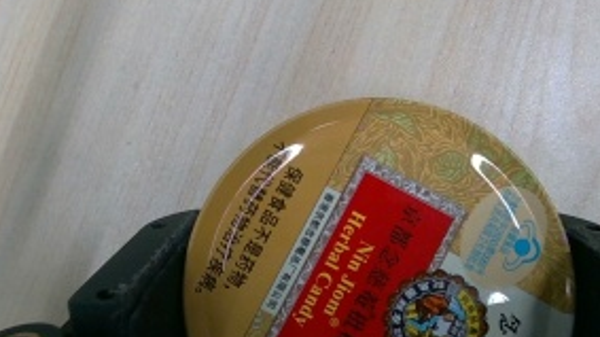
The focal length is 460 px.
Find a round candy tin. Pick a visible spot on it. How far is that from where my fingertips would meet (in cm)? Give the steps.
Where the fingertips would meet: pixel (370, 236), depth ≈ 11.2 cm
Round candy tin: pixel (380, 302), depth ≈ 7.5 cm
Forward = object depth - fingertip depth = 7.5 - 11.2 = -3.7 cm
Right of the fingertips ≈ -0.2 cm
Down from the fingertips ≈ 0.9 cm
Distance = √(forward² + right² + down²) = √((-3.7)² + (-0.2)² + 0.9²) = 3.8 cm
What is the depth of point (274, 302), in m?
0.076
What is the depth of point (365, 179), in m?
0.076
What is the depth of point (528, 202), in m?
0.076
